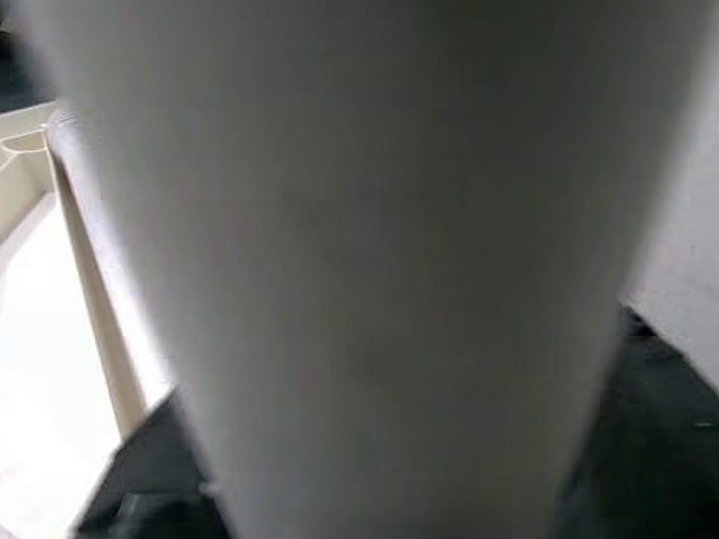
In the real scene, point (636, 75) and point (304, 299) are separated by 3 centimeters, point to point.
Relative to the camera, point (419, 278) sits at a depth of 5 centimeters.
Of the two, point (304, 299) and point (675, 362), the farther is point (675, 362).
As the crow flies, point (419, 278) to point (518, 27) is 2 centimeters.
In camera coordinates, point (518, 27) has a depth of 4 centimeters.
Measured from the camera, point (290, 145) is 5 centimeters away.
